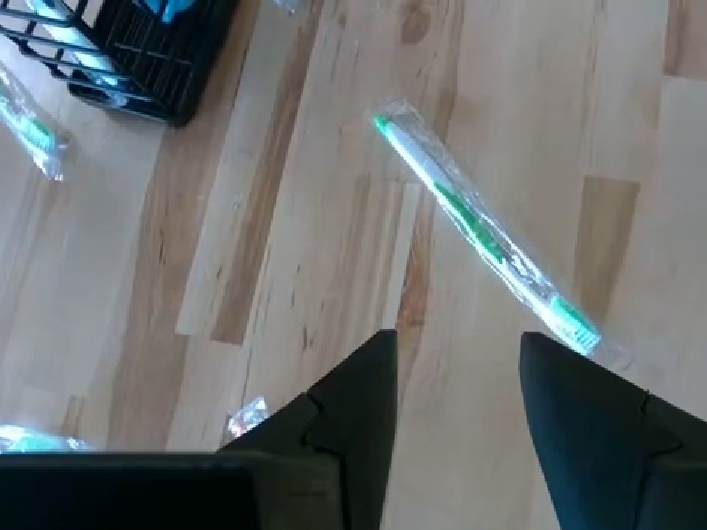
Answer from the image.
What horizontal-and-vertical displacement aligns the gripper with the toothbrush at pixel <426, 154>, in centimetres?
left 0.2 / up 2.3

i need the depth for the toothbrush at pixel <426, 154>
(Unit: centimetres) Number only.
29.0

